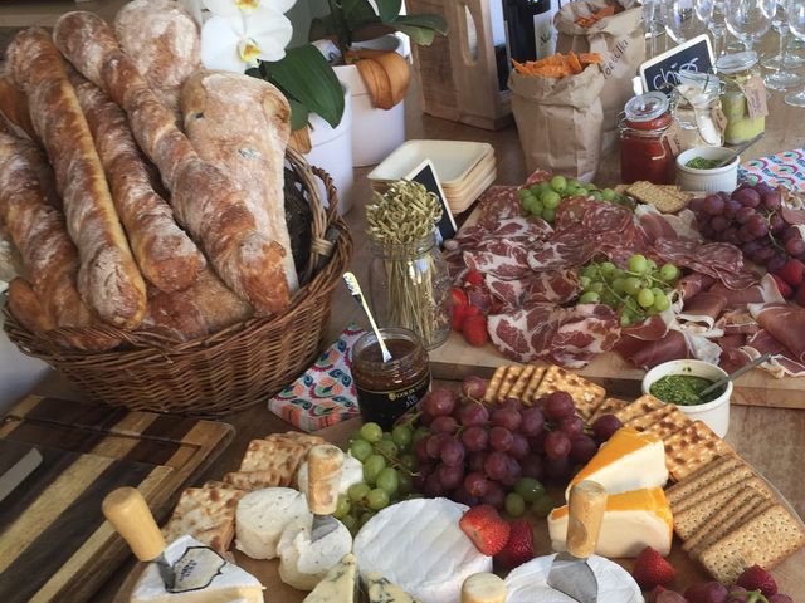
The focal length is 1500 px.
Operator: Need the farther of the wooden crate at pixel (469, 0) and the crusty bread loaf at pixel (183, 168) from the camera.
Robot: the wooden crate
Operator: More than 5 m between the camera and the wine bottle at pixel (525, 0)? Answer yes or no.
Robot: no
